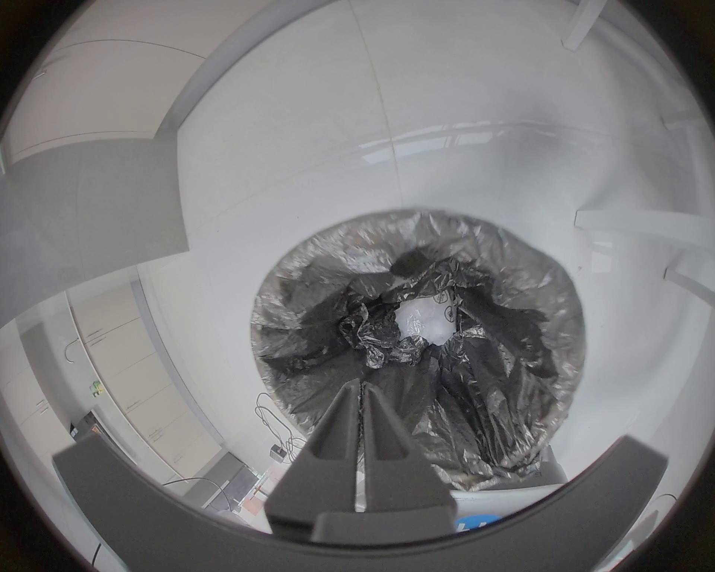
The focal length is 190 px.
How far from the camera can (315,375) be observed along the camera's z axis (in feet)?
0.59

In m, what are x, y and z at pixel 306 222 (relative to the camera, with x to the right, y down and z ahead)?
(-0.102, -0.129, 0.371)

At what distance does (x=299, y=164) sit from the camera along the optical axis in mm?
335

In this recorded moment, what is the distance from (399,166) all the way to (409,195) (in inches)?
2.00

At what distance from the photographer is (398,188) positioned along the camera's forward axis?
28.8 centimetres

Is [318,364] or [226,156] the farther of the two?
[226,156]

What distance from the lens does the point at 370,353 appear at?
23.5cm

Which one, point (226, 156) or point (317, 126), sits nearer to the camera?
point (317, 126)

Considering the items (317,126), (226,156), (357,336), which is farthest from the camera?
(226,156)

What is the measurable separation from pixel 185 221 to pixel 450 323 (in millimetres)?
893

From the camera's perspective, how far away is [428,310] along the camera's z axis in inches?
10.26

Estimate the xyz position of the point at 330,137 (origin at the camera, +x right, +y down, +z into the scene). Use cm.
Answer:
(-4.8, -27.2, 29.6)

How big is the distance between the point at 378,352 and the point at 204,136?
30.34 inches

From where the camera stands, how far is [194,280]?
0.64 meters

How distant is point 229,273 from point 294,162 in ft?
1.26

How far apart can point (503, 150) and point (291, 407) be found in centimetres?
42.8

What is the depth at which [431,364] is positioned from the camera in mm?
227

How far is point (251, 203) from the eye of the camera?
1.343ft

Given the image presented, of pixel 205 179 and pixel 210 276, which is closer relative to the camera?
pixel 205 179

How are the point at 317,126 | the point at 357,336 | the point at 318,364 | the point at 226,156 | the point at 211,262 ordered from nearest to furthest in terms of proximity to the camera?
the point at 318,364
the point at 357,336
the point at 317,126
the point at 226,156
the point at 211,262

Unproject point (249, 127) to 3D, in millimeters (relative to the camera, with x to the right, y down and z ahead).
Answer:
(-262, -388, 345)

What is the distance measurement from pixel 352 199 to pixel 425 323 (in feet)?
0.78

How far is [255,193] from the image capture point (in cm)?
39.7
